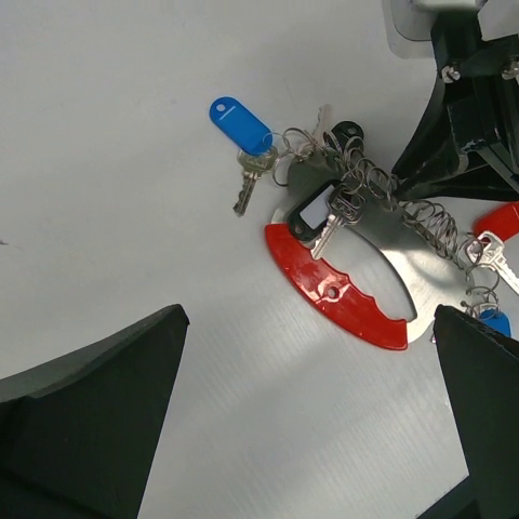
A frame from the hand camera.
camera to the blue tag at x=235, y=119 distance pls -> Around 11.1 in.
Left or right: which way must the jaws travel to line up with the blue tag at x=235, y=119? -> Left.
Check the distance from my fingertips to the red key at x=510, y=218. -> Around 8.4 in.
